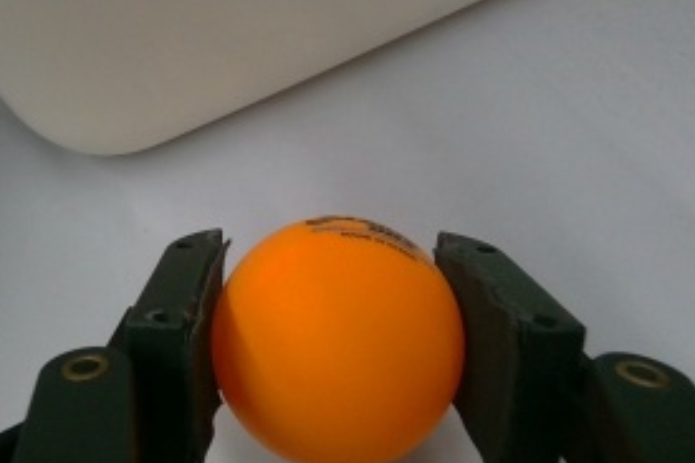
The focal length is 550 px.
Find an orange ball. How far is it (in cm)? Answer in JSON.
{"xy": [339, 342], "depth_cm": 6.5}
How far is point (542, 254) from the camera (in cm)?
13.3
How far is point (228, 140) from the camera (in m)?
0.165
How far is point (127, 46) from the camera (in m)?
0.126
